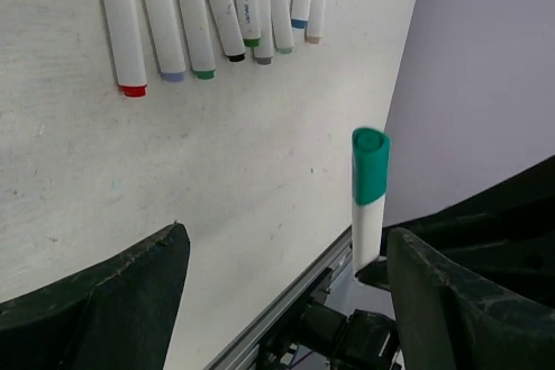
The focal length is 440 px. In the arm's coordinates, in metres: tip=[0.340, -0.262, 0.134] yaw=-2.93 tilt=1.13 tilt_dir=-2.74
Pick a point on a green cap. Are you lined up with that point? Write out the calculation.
Green cap: pixel (371, 143)
Spot straight below the gripper: (45, 147)
Error right in the picture ≈ 0.023 m
Error up in the picture ≈ 0.030 m
Picture right, in the arm's axes = (cos(yaw), sin(yaw)) = (cos(-2.93), sin(-2.93)) = (-0.978, -0.210)
Picture up, in the arm's axes = (-sin(yaw), cos(yaw)) = (0.210, -0.978)
Move = error right × picture right + error up × picture up = 0.023 × (-0.978, -0.210) + 0.030 × (0.210, -0.978) = (-0.016, -0.034) m
Goal = tip + move = (0.340, -0.262) + (-0.016, -0.034) = (0.324, -0.296) m
Length of the move = √((-0.016)² + (-0.034)²) = 0.038 m
Lined up (within 0.02 m)? 0.038 ≥ 0.02, so no
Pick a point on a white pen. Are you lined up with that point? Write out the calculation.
White pen: pixel (121, 14)
Spot straight below the gripper: (45, 147)
Error right in the picture ≈ 0.051 m
Error up in the picture ≈ 0.042 m
Picture right, in the arm's axes = (cos(yaw), sin(yaw)) = (cos(-2.93), sin(-2.93)) = (-0.978, -0.210)
Picture up, in the arm's axes = (-sin(yaw), cos(yaw)) = (0.210, -0.978)
Move = error right × picture right + error up × picture up = 0.051 × (-0.978, -0.210) + 0.042 × (0.210, -0.978) = (-0.041, -0.052) m
Goal = tip + move = (0.340, -0.262) + (-0.041, -0.052) = (0.299, -0.314) m
Length of the move = √((-0.041)² + (-0.052)²) = 0.066 m
Lined up (within 0.02 m)? 0.066 ≥ 0.02, so no
